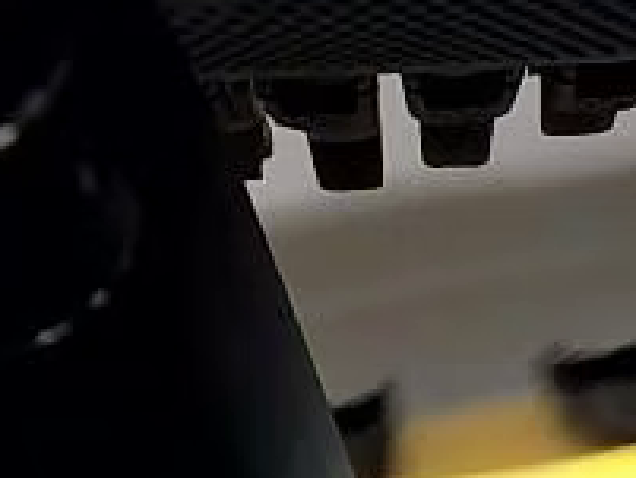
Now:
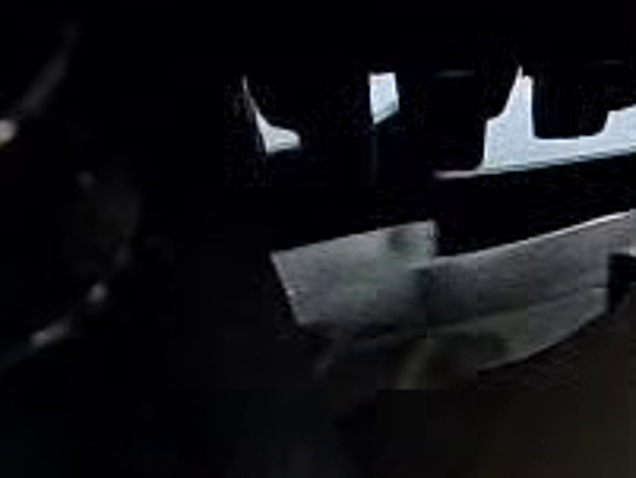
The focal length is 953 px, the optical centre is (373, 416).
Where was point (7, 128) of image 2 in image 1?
on the gripper
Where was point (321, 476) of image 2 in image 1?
on the gripper
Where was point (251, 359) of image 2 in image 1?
on the gripper
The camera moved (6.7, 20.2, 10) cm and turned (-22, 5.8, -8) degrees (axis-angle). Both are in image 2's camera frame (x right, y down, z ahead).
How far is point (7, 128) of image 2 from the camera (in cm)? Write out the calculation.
Match in image 1: it moves with the camera, so can't triangulate
Estimated depth ≈ 4.8 cm
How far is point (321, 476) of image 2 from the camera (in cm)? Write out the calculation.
Match in image 1: it moves with the camera, so can't triangulate
Estimated depth ≈ 7.0 cm
